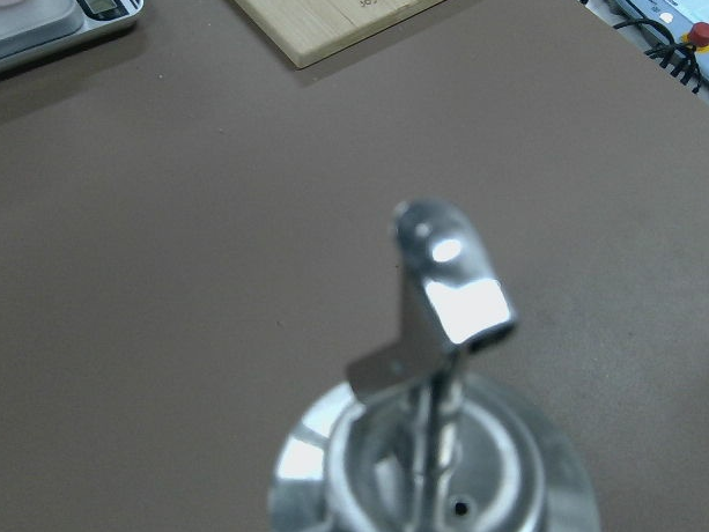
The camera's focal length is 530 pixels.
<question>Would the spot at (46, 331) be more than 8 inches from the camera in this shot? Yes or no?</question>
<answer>Yes.</answer>
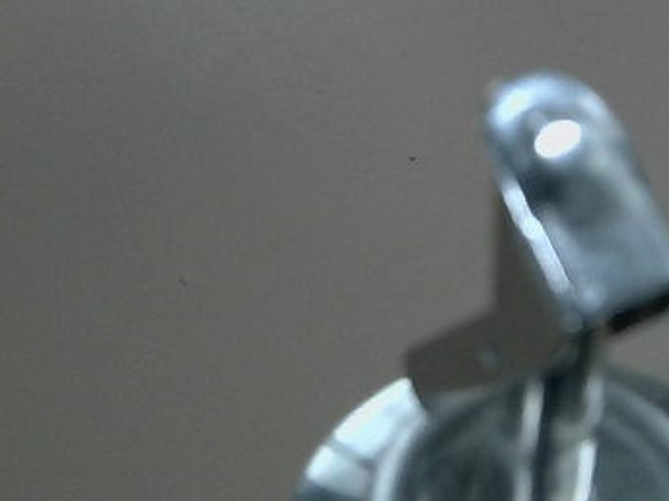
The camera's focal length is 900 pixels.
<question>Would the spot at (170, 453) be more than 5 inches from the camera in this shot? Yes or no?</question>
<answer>Yes.</answer>
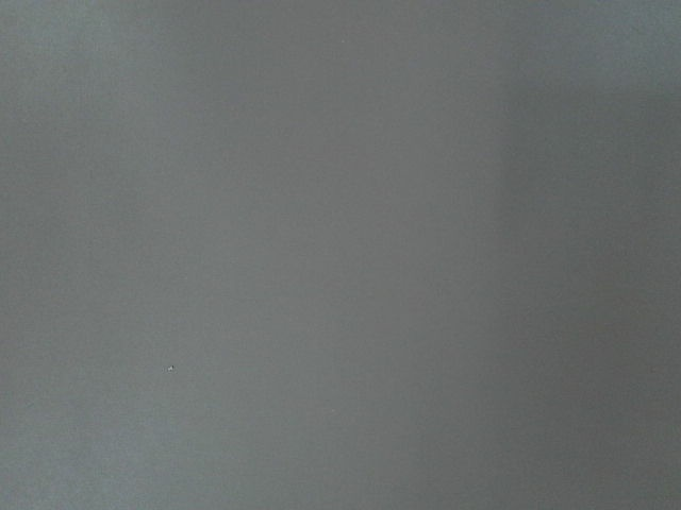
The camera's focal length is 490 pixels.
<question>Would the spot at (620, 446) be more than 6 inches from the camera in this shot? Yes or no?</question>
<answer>Yes.</answer>
